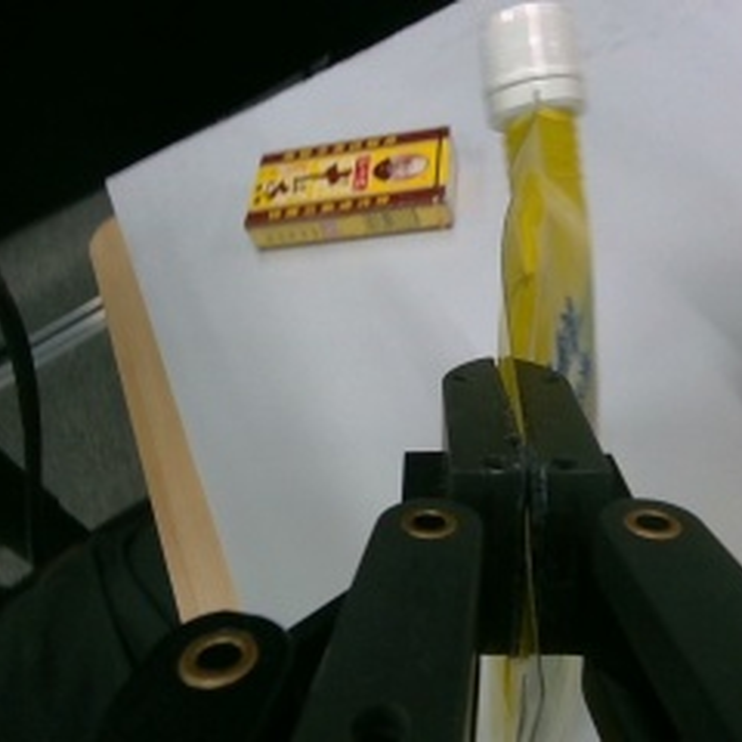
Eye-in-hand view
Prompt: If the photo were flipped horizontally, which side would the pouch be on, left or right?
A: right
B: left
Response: B: left

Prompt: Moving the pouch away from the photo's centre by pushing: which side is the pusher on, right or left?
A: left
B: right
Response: A: left

